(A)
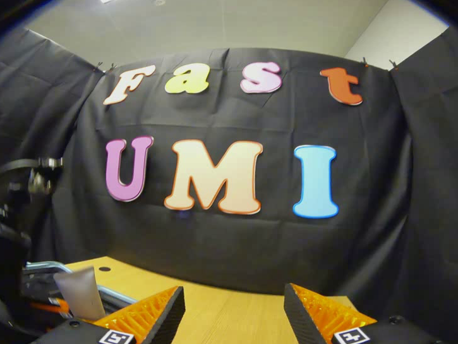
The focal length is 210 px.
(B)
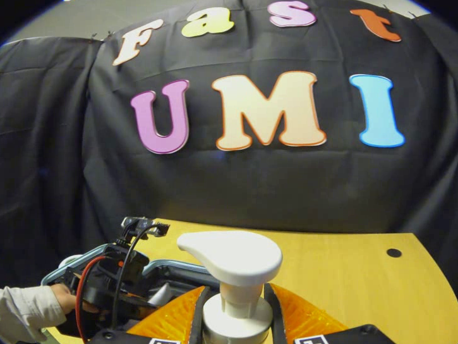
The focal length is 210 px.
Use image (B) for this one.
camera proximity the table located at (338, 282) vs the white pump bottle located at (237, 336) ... The white pump bottle
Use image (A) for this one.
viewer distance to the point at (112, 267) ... 71.3 centimetres
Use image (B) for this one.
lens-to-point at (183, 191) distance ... 79.5 centimetres
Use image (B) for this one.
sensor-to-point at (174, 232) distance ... 74.1 centimetres
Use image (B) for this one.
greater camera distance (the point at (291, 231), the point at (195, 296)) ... The point at (291, 231)
